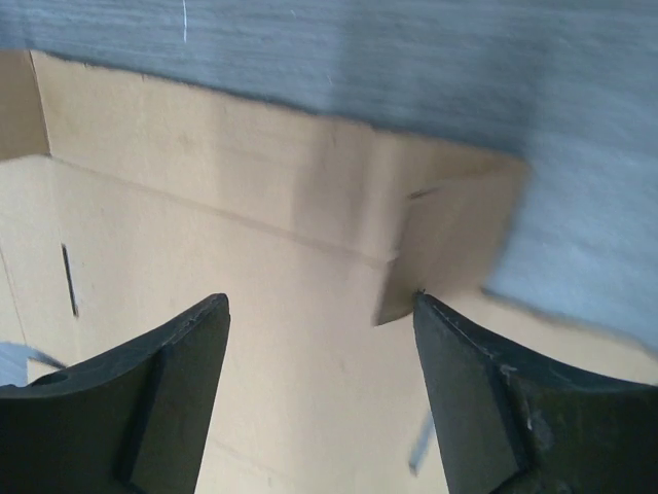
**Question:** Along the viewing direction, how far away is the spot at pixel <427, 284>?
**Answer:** 6.8 in

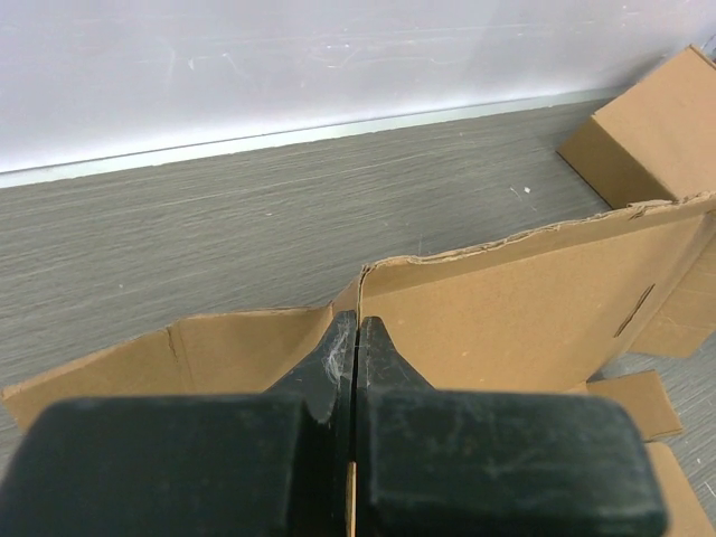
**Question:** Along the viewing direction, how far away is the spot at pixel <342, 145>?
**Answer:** 17.5 in

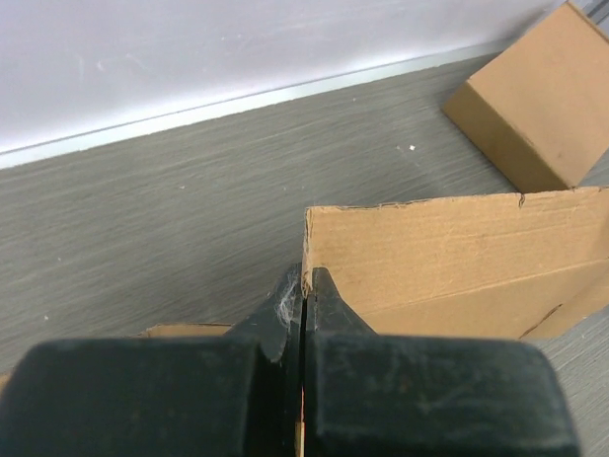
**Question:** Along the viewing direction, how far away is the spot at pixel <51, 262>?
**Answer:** 14.1 in

